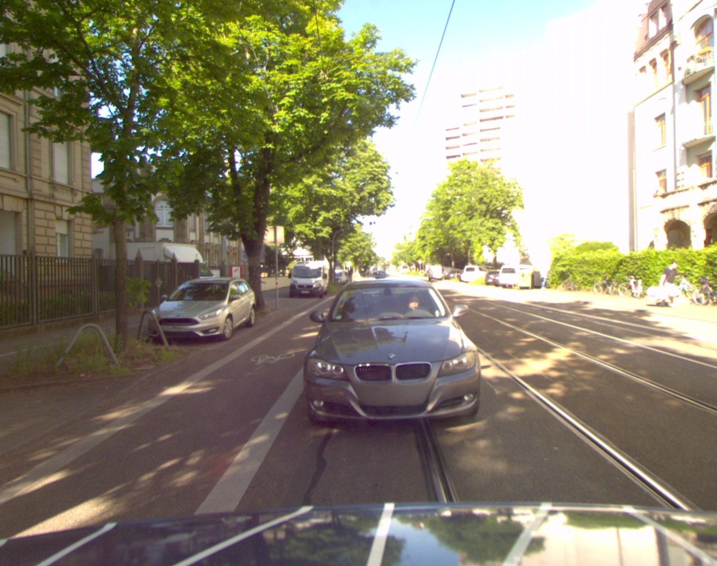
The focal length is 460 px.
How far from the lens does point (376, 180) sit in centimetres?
4346

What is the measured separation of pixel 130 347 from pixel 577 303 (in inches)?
695

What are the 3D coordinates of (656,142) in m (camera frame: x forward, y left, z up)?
(27.57, -18.79, 8.80)

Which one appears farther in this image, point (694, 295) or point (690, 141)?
point (690, 141)

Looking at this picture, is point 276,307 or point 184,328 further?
point 276,307

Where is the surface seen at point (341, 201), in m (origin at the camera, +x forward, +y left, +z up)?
(35.35, 1.03, 6.23)

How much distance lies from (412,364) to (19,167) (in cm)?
2171

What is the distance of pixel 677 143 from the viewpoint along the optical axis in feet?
83.5

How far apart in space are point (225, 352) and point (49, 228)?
15429 millimetres

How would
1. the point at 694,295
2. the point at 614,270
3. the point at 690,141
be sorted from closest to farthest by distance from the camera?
1. the point at 694,295
2. the point at 614,270
3. the point at 690,141

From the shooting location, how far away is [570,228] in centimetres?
4353

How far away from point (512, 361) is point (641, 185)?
2781cm

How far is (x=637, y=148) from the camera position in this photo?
2963 cm

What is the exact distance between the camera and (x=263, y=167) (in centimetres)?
1595

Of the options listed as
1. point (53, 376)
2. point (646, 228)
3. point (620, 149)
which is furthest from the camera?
point (620, 149)

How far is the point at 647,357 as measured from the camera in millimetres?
8003

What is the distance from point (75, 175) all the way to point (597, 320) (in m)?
23.6

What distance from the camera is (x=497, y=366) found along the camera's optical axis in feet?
25.0

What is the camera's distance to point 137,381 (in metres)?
7.58

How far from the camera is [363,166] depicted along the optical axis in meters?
41.2

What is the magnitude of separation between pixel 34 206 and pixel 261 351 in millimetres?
15815

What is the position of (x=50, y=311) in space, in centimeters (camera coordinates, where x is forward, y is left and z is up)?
(1305, 812, -74)

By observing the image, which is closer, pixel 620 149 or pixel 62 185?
pixel 62 185
